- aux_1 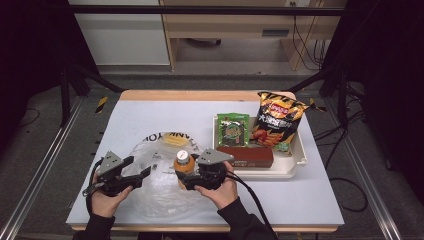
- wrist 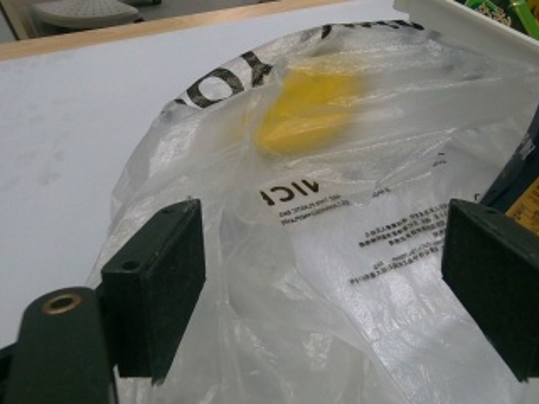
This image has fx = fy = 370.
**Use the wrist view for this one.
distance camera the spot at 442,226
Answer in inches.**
8.7 inches

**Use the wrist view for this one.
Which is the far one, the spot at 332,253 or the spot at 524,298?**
The spot at 332,253

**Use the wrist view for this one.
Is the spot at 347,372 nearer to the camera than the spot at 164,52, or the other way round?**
The spot at 347,372

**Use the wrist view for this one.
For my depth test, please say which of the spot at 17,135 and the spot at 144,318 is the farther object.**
The spot at 17,135

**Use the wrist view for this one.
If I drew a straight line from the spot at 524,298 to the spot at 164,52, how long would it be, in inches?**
14.7 inches

